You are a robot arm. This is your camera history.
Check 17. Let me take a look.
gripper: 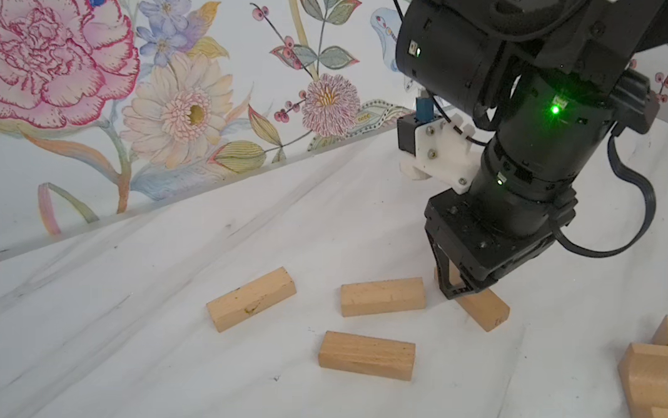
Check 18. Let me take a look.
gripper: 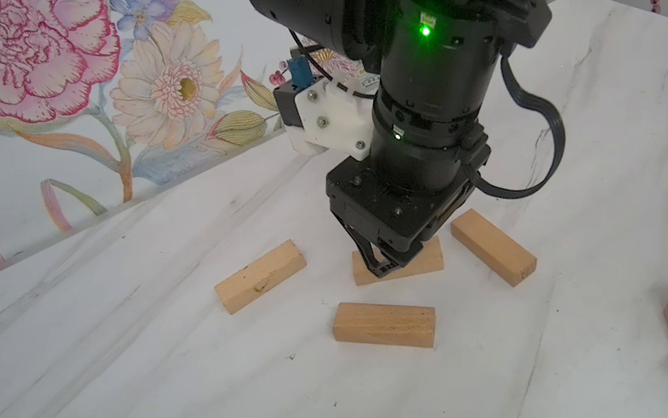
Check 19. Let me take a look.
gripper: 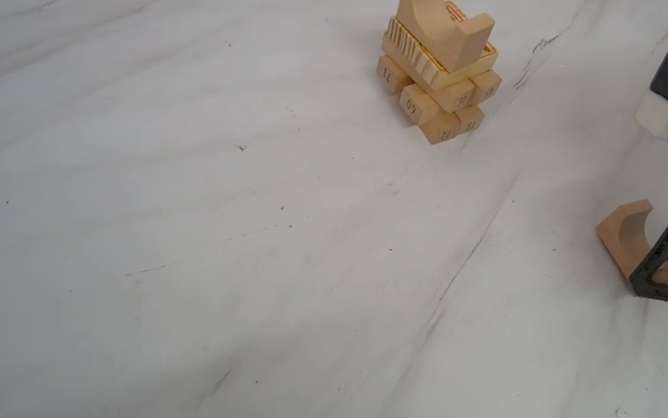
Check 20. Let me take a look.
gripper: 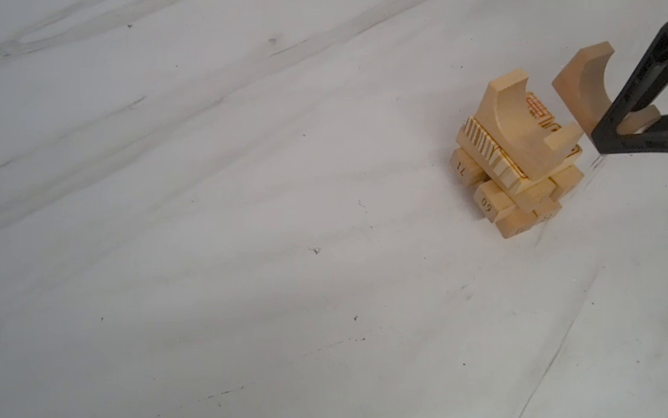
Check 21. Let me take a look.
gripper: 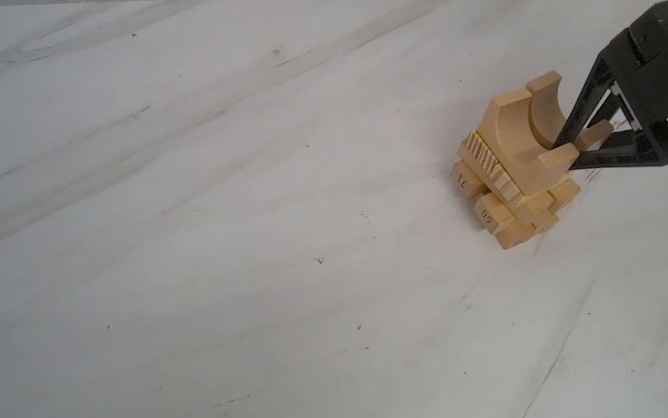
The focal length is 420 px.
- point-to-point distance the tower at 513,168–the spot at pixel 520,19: 29 cm.
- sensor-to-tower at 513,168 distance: 27 cm.
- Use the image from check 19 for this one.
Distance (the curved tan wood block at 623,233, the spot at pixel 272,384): 26 cm.
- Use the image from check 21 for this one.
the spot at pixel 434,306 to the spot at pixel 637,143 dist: 15 cm.
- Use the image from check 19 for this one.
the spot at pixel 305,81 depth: 35 cm.
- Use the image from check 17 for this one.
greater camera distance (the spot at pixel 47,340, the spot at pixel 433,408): The spot at pixel 47,340.
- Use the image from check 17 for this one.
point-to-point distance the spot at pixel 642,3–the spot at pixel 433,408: 26 cm.
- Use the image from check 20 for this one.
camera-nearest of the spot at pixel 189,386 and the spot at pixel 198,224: The spot at pixel 189,386.
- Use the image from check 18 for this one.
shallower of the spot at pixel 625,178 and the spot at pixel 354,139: The spot at pixel 354,139.
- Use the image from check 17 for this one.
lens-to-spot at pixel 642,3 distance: 16 cm.
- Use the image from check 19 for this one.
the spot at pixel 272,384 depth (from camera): 22 cm.
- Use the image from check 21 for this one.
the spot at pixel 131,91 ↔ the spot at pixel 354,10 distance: 22 cm.
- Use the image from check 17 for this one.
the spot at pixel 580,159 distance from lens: 22 cm.
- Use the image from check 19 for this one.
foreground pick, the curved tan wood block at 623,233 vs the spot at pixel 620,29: The curved tan wood block at 623,233.
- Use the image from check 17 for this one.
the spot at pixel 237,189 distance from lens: 55 cm.
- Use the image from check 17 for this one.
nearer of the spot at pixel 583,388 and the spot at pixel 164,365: The spot at pixel 583,388.
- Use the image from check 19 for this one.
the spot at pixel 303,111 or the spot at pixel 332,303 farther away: The spot at pixel 303,111.
